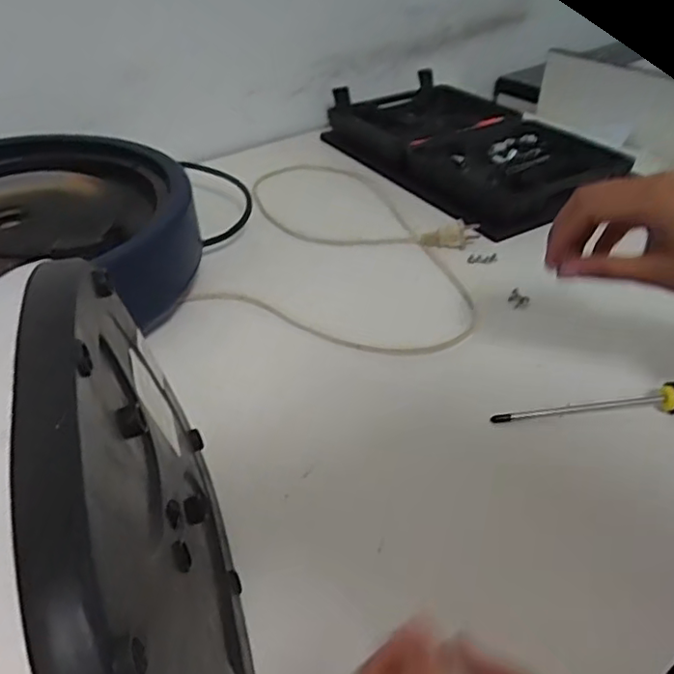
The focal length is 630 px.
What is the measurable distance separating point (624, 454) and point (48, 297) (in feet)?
1.20

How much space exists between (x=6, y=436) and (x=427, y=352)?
0.36m

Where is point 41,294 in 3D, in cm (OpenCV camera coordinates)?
(-10.8, -1.6, 23.0)

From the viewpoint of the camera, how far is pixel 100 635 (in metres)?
0.15

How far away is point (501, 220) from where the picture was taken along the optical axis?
0.64 metres

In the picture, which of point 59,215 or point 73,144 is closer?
point 59,215

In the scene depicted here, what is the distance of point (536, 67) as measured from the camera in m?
1.12

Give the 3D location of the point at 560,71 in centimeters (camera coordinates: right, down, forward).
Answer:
(30.9, -36.6, 86.7)

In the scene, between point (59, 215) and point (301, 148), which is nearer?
point (59, 215)

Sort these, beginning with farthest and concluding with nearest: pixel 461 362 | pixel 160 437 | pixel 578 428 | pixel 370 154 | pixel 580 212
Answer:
1. pixel 370 154
2. pixel 461 362
3. pixel 578 428
4. pixel 580 212
5. pixel 160 437

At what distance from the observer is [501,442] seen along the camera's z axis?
42.9cm

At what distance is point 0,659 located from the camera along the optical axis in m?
0.14

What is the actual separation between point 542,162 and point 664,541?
46.8 cm

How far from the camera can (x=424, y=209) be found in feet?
2.33

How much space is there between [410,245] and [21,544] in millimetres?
510

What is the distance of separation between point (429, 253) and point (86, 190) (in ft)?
1.06

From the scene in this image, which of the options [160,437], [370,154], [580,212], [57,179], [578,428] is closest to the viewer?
[160,437]

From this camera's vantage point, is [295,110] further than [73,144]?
Yes

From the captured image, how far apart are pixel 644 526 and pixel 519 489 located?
0.249 ft

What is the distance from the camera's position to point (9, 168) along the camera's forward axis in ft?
2.01

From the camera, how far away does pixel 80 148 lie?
624 mm

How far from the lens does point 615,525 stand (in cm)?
38.7

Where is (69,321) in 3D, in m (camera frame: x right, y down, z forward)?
(-0.092, -0.005, 0.216)
